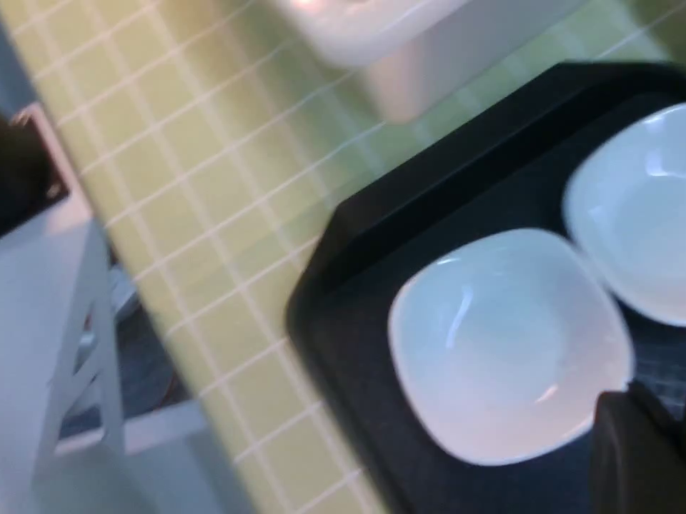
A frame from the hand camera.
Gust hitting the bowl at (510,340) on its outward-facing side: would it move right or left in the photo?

left

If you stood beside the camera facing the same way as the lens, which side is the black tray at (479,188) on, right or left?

right

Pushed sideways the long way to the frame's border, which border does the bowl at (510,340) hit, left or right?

left

